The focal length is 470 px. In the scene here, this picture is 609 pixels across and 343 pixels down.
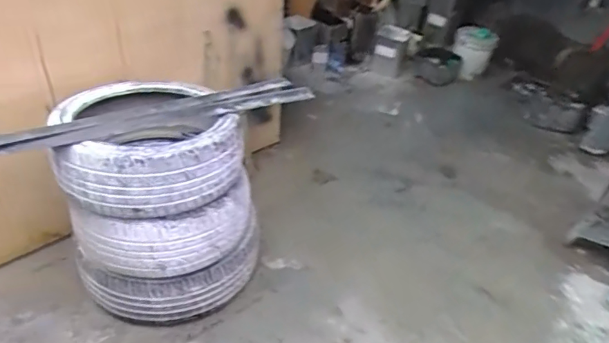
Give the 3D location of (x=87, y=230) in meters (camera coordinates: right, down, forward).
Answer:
(-0.711, 0.193, 1.537)

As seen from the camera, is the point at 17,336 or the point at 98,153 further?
the point at 17,336

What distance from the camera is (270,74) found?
2.517m

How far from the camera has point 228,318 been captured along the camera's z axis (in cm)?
184.9

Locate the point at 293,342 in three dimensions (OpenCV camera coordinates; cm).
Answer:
(-4.2, 63.9, 175.7)

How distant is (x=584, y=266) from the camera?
7.291 ft

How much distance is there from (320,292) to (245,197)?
55.9 centimetres

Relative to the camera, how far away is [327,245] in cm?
231.2

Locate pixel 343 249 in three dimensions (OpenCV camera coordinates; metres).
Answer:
(0.189, 0.379, 2.269)

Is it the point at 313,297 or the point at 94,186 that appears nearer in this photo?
the point at 94,186

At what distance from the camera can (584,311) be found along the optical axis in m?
2.025

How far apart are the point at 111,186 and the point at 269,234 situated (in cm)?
103.0

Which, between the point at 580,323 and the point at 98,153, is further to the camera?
the point at 580,323

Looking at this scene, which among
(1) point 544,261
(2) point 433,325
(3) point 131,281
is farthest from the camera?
(1) point 544,261

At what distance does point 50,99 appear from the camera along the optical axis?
6.279 ft

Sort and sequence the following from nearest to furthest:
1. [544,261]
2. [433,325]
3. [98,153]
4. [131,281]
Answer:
[98,153] < [131,281] < [433,325] < [544,261]

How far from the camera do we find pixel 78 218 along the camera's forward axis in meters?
1.539

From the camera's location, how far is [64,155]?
4.476 ft

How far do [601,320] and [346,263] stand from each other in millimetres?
1106

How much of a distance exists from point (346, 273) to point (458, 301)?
1.598 ft

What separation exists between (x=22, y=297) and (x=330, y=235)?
135.9cm

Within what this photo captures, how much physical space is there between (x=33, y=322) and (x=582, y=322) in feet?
7.213

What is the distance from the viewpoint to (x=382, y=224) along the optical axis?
2.393 m
